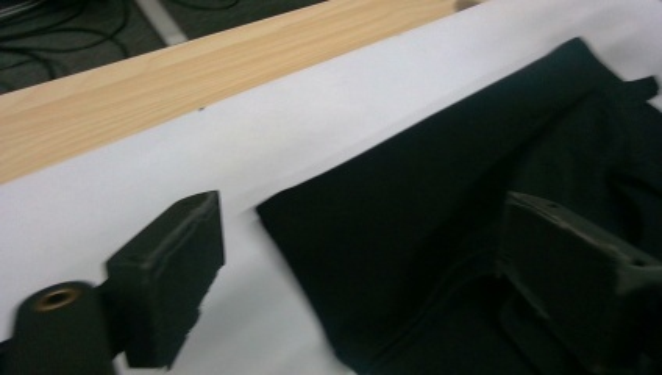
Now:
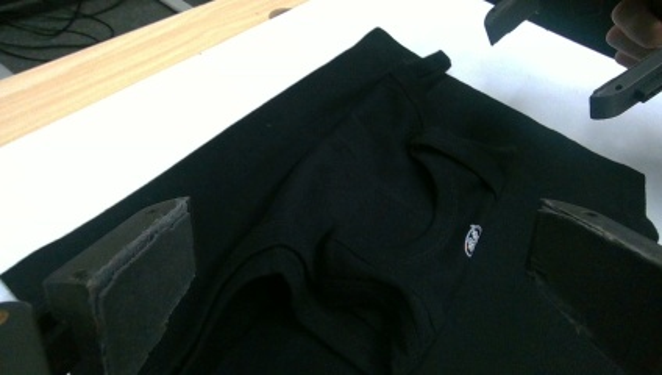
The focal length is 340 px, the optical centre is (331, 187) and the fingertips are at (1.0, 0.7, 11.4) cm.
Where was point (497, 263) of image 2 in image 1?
out of view
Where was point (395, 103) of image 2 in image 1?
[599, 125]
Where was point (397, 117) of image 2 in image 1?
[600, 141]
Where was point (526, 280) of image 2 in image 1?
out of view
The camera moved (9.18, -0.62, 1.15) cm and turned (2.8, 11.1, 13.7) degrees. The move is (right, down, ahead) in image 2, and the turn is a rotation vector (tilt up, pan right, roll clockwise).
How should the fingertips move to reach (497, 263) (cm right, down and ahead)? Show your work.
In image 1: out of view, so can't triangulate
Depth by eye ≈ 23.4 cm
Right of the camera = (x − centre x) × depth ÷ focal length = (497 − 331) × 23.4 ÷ 340 = 11.4 cm
Down from the camera = (y − centre y) × depth ÷ focal length = (263 − 187) × 23.4 ÷ 340 = 5.2 cm
Offset = (right, down, depth) − fingertips = (11.4, 5.2, 23.4) − (1.0, 0.7, 11.4) = (10.4, 4.5, 12.0) cm
Would closing now pinch that exact spot? no
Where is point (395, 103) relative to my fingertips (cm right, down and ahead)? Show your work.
In image 1: (599, 125)
Lens distortion: small
With the camera's turn undone = (599, 125) rotated by (-2.8, -11.1, -13.7) degrees = (487, 101)
Disparity in x = 487 − 395 = 92 px
Pixels from centre = 487 − 331 = 156 px
Depth = (focal length × move right − pixels from centre × move ahead) ÷ disparity = (340 × 9.18 − 156 × 1.15) ÷ 92 = (3121.2 − 179.4) ÷ 92 = 2941.8 ÷ 92 = 32.0 cm
Right of the camera = (x − centre x) × depth ÷ focal length = (395 − 331) × 32.0 ÷ 340 = 6.0 cm
Down from the camera = (y − centre y) × depth ÷ focal length = (103 − 187) × 32.0 ÷ 340 = -7.9 cm
Offset = (right, down, depth) − fingertips = (6.0, -7.9, 32.0) − (1.0, 0.7, 11.4) = (5.0, -8.6, 20.6) cm
Would closing now pinch that exact spot? no
